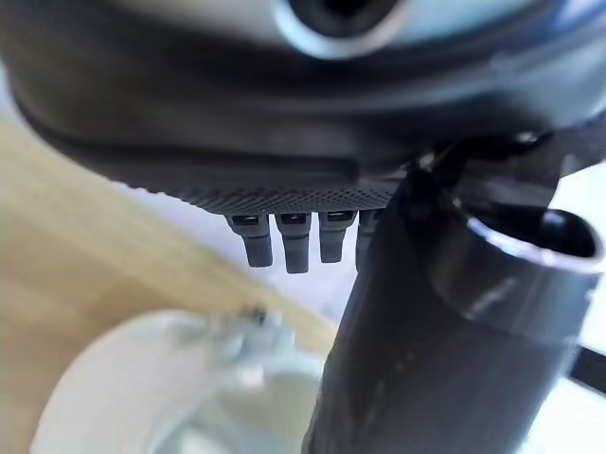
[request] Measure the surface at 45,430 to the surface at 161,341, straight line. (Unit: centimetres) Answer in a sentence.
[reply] The distance of the surface at 45,430 from the surface at 161,341 is about 5.8 centimeters.
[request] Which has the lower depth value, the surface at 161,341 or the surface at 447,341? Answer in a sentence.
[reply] Comparing the surface at 161,341 and the surface at 447,341, the smaller distance from the camera belongs to the surface at 447,341.
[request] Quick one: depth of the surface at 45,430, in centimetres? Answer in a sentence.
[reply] Relative to the camera, the surface at 45,430 sits at a depth of 12.5 centimeters.
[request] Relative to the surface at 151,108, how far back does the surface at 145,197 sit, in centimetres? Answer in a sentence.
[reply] Along the optical axis, the surface at 145,197 is offset behind the surface at 151,108 by 13.2 centimeters.
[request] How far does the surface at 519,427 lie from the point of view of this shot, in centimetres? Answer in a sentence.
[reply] The distance between the lens and the surface at 519,427 is 5.7 centimeters.
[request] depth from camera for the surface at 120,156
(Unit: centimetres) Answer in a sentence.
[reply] The camera depth at the surface at 120,156 is 5.4 centimeters.
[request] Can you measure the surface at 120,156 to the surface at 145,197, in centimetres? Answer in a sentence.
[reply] Going straight from the surface at 120,156 to the surface at 145,197 covers 14.1 centimeters.
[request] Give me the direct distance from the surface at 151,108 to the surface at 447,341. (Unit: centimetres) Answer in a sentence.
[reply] The 3D distance between the surface at 151,108 and the surface at 447,341 comes to 6.4 centimeters.
